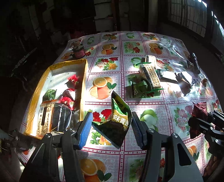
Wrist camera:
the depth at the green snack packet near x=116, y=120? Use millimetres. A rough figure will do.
98 mm
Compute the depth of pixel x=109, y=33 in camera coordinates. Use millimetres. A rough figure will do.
455 mm
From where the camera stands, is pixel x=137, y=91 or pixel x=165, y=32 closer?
pixel x=137, y=91
